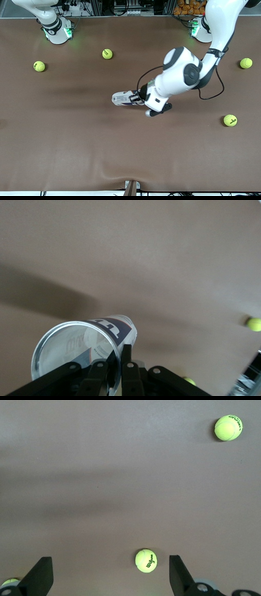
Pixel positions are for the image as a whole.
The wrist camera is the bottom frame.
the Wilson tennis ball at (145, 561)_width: 68 millimeters
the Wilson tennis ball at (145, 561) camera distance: 597 millimeters
